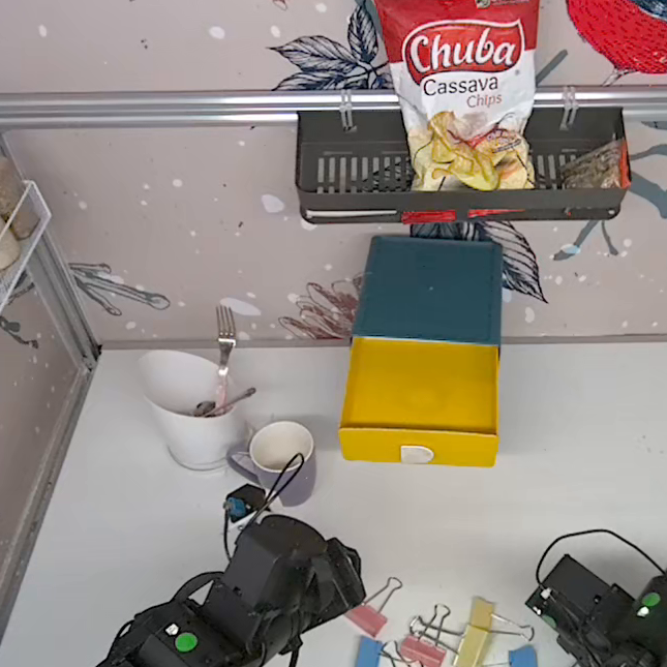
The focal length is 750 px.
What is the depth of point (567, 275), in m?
1.21
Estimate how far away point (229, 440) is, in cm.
102.5
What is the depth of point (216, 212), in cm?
110.2
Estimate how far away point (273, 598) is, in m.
0.59
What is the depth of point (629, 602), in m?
0.68
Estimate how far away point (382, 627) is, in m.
0.92
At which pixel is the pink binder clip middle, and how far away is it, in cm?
(424, 648), 90.0 cm
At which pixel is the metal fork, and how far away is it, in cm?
(225, 321), 104.0 cm
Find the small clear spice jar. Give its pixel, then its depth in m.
(4, 193), 0.869 m
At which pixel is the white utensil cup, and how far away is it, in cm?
(181, 389), 105.3 cm
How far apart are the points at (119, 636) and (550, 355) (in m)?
0.86
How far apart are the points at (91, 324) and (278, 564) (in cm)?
83.9
